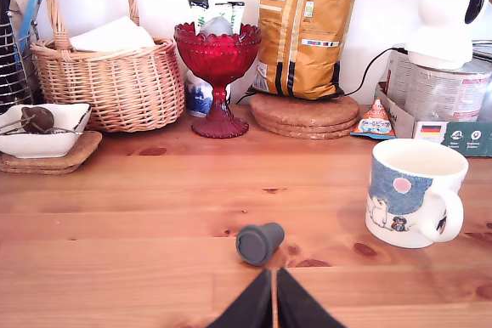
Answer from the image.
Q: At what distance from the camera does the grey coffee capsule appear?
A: 33.5 centimetres.
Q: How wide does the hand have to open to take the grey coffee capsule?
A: 4.2 centimetres.
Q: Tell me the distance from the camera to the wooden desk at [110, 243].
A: 37.9 centimetres.
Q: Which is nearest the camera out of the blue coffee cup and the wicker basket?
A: The blue coffee cup.
